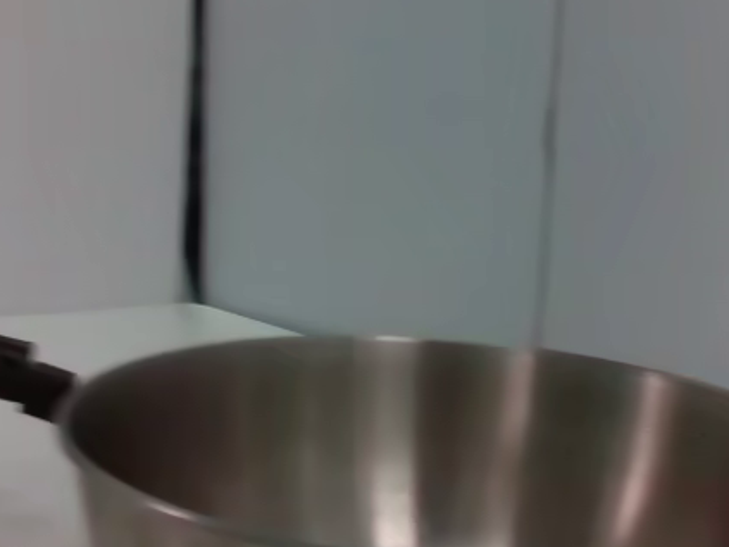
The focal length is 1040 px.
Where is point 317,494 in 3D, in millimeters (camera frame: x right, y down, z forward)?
(-16, 78, 373)

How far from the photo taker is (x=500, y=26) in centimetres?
66.7

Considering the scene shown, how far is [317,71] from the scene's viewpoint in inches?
31.51

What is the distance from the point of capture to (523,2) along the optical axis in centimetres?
65.1

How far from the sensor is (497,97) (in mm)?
677

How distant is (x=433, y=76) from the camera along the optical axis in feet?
2.34

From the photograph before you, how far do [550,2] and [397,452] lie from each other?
35.8 cm

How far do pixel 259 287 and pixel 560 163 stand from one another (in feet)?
1.10

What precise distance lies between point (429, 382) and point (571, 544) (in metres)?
0.07

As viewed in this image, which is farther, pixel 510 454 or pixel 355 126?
pixel 355 126

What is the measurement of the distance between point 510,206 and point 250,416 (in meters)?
0.35

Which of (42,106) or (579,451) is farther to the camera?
(42,106)

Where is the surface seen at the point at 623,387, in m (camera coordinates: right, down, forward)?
(0.091, 0.040, 0.372)

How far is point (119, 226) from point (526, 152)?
15.92 inches

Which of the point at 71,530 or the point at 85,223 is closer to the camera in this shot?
the point at 71,530

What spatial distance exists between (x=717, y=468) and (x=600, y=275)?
30.6 cm

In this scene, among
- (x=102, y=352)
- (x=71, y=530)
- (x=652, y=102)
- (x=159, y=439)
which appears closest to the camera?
(x=159, y=439)

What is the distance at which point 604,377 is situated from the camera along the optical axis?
0.38 metres

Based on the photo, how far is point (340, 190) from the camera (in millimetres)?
799

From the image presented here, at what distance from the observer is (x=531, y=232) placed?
67.2cm

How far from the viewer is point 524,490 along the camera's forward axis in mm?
376

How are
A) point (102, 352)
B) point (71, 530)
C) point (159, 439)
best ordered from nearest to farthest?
point (159, 439) < point (71, 530) < point (102, 352)

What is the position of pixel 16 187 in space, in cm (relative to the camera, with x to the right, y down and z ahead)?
(-28.2, -7.0, 84.7)
